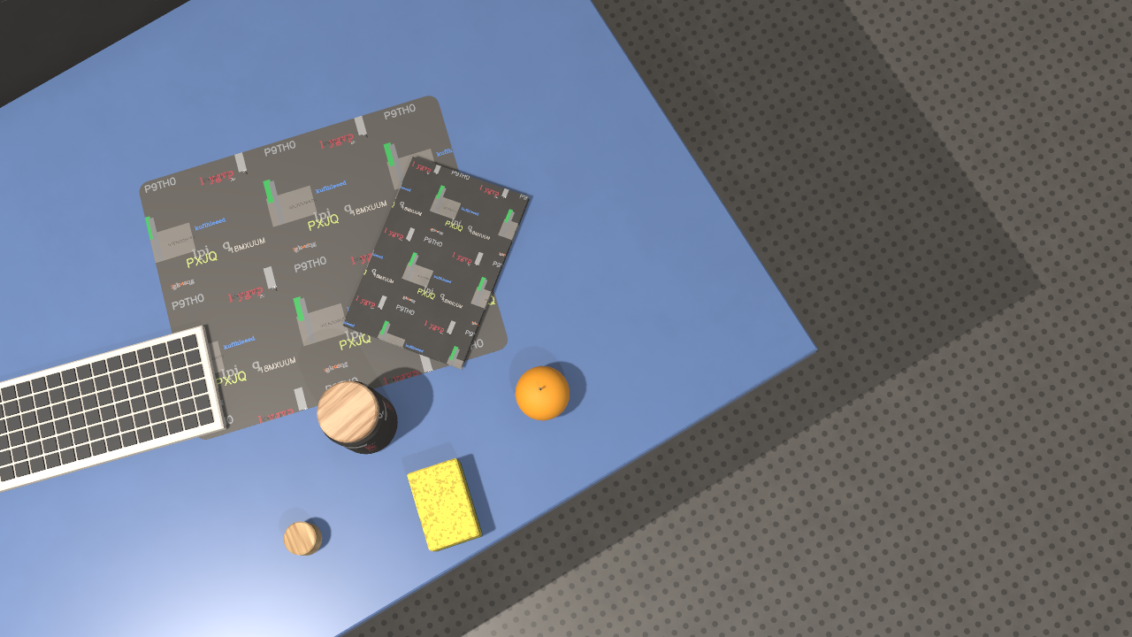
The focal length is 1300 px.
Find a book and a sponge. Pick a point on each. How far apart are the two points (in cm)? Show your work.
Book: at (436, 262), depth ~ 157.6 cm
Sponge: at (444, 505), depth ~ 148.9 cm
Gap across the image ~ 28.3 cm
Depth gap = 157.6 - 148.9 = 8.7 cm
Straight-line distance = sqrt(gap across the image**2 + depth gap**2) = sqrt(28.3**2 + 8.7**2) = 29.6 cm
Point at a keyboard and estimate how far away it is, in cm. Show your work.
Location: (107, 408)
Opposite edges: (88, 358), (116, 459)
Size in pixels = sqrt((116 - 88)**2 + (459 - 358)**2) = 105 px
Real size ~ 13.0 cm
Depth = focal length * real size / size in pixels = 1300 * 13.0 / 105 = 161.0 cm
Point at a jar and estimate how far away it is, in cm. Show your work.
Location: (357, 417)
Opposite edges: (342, 446), (372, 387)
Size in pixels = sqrt((372 - 342)**2 + (446 - 387)**2) = 66 px
Real size ~ 7.2 cm
Depth = focal length * real size / size in pixels = 1300 * 7.2 / 66 = 141.8 cm
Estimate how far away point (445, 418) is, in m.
1.546
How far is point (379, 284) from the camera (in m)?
1.575
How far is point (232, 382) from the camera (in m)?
1.572
